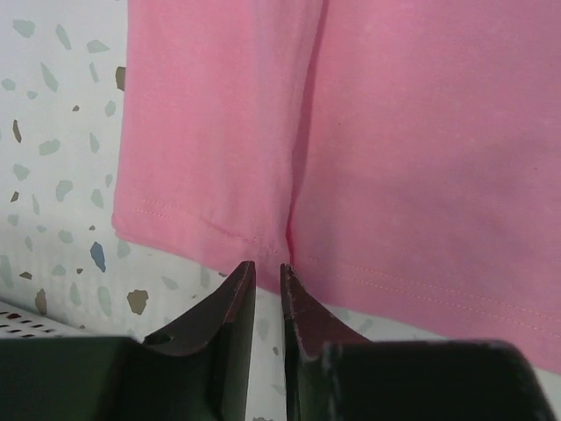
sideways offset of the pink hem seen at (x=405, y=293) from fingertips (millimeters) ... right: 64
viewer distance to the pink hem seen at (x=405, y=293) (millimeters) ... 160
